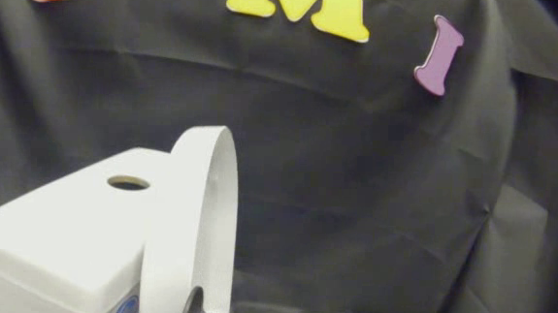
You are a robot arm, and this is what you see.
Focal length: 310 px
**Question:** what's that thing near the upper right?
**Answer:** it's a purple letter i.

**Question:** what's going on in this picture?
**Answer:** a white plastic object that looks like a toy toilet sits on a wrinkled dark cloth, with some colorful letter shapes near the top.

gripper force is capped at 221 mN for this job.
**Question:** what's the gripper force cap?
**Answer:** 221 mN

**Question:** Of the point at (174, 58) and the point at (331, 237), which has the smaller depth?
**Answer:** The point at (174, 58)

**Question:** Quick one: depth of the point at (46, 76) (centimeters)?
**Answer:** Approx. 79.2 cm

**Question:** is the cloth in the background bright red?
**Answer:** no, the cloth is black or dark grey.

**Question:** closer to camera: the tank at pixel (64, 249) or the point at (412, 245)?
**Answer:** The tank at pixel (64, 249)

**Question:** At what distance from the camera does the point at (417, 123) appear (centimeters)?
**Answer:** Approx. 94.9 cm

